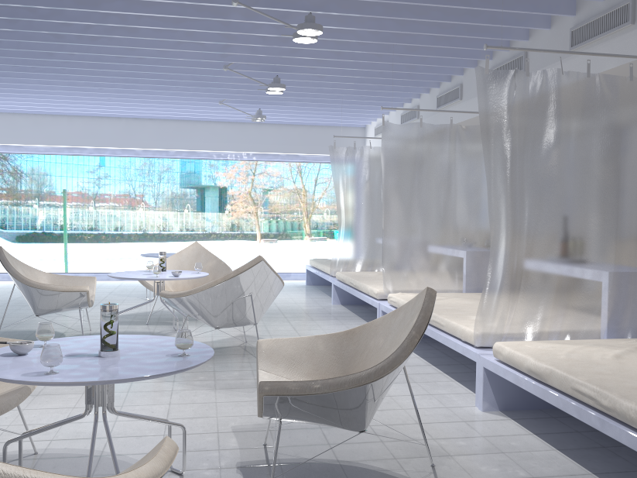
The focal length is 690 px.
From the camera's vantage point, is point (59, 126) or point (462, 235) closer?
point (462, 235)

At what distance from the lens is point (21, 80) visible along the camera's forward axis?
7.76m

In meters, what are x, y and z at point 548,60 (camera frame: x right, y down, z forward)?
(1.72, -1.33, 5.08)

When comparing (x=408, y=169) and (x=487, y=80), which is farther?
(x=408, y=169)

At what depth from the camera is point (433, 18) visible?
4.90m

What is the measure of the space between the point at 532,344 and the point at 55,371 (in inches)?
92.2

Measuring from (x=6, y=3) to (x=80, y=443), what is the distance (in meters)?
3.19

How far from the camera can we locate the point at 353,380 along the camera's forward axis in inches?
94.2

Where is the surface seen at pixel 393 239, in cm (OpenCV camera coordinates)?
(65, 1, 593)

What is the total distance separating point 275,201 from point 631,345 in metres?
9.49

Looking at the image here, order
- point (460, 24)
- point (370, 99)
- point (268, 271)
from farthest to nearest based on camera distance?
point (370, 99), point (460, 24), point (268, 271)

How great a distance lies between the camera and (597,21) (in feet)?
14.4

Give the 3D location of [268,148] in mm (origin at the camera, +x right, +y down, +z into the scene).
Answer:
(-768, -1407, 10709)

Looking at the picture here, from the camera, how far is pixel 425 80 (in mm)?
7073

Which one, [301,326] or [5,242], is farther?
[5,242]

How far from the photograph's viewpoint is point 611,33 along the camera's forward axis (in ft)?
14.0

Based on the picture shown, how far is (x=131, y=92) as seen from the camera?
8.29 meters

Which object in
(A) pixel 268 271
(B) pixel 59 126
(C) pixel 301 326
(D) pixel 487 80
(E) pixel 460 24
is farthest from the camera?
(B) pixel 59 126

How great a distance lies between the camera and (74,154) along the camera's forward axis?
10402 mm

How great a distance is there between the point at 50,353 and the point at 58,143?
28.7 ft

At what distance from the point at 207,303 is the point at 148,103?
4.88m

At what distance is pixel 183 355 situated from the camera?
2.50m

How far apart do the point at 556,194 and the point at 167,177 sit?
9.38m
